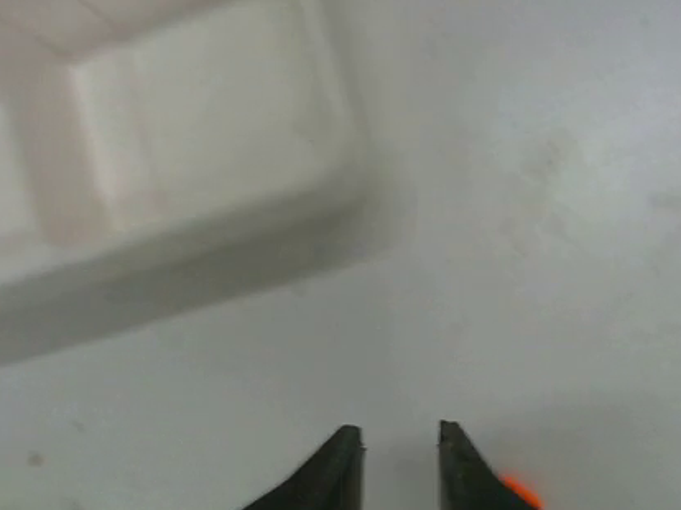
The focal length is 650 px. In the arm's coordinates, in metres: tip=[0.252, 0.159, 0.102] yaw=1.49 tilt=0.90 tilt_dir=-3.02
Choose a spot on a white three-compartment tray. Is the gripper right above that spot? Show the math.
White three-compartment tray: pixel (111, 114)
Where the gripper would land: (460, 411)
Offset right in the picture ≈ -0.123 m
Offset up in the picture ≈ 0.106 m
Picture right, in the arm's axes = (cos(yaw), sin(yaw)) = (cos(1.49), sin(1.49)) = (0.081, 0.997)
Picture up, in the arm's axes = (-sin(yaw), cos(yaw)) = (-0.997, 0.081)
Move = offset right × picture right + offset up × picture up = -0.123 × (0.081, 0.997) + 0.106 × (-0.997, 0.081) = (-0.116, -0.114) m
Goal = tip + move = (0.252, 0.159) + (-0.116, -0.114) = (0.136, 0.045) m
Distance to move = √((-0.116)² + (-0.114)²) = 0.163 m
Lined up (within 0.02 m)? 0.163 ≥ 0.02, so no
